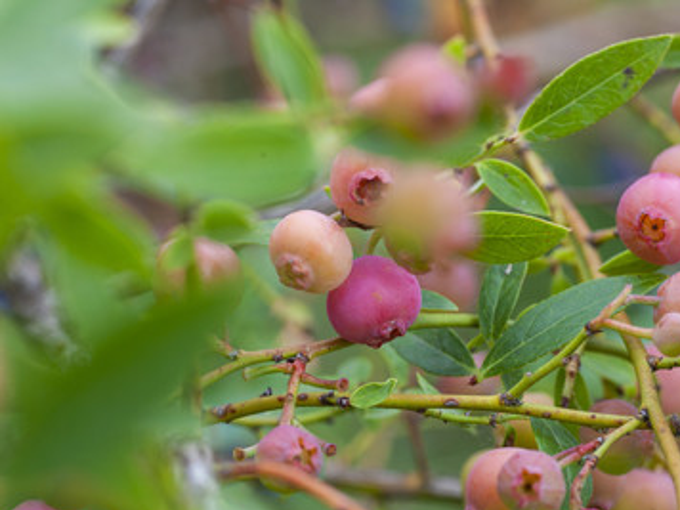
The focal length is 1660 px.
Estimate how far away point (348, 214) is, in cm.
19.2
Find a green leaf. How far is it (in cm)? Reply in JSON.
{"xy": [551, 323], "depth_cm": 20.6}
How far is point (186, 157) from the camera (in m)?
0.145
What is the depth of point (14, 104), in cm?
13.8
